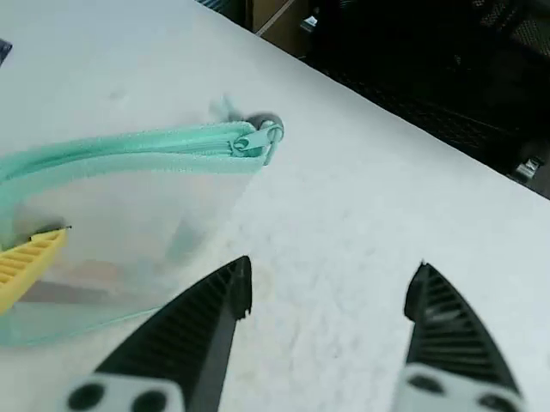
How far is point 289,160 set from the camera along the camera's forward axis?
448mm

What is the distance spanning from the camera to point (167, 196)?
40.2cm

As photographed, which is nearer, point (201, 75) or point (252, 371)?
point (252, 371)

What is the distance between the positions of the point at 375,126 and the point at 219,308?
43.3cm

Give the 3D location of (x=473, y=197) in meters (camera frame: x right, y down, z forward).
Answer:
(0.225, -0.010, 0.461)

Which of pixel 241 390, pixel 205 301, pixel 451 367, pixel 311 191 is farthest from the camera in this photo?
pixel 311 191

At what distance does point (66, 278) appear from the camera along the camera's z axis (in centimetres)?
34.6

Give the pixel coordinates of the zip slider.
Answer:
(258, 137)

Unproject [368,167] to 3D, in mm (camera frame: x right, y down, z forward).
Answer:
(101, -46, 461)

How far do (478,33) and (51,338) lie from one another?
22.62 inches

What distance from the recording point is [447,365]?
0.266 ft

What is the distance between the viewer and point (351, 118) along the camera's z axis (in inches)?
19.61

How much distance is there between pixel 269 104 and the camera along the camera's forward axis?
1.603ft

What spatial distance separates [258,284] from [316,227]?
8.9 cm

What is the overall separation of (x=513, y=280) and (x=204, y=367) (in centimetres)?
41.8

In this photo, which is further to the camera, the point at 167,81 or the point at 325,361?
the point at 167,81

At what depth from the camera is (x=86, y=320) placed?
33.1cm

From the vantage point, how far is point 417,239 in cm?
42.0
